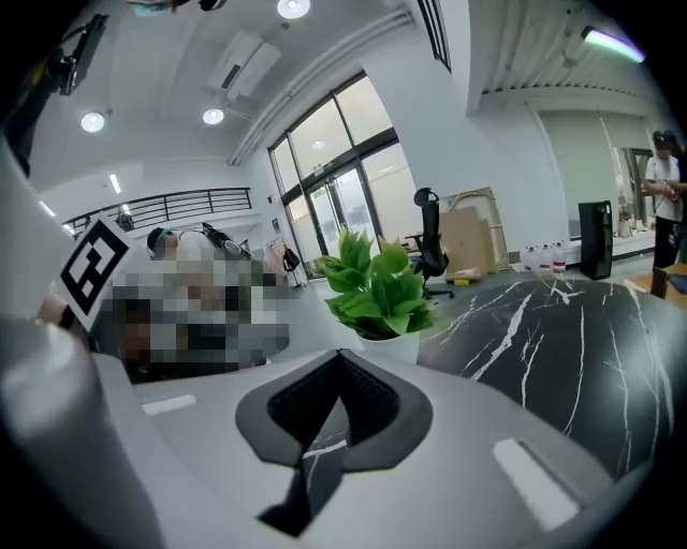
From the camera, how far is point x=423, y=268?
Around 145.1 cm.
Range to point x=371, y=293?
Around 24.3 cm.
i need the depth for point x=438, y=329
Around 31.9 cm.
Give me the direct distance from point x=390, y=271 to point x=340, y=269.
Around 8.2 cm.
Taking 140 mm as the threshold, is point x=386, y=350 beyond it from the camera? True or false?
True.
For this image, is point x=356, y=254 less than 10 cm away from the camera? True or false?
False.
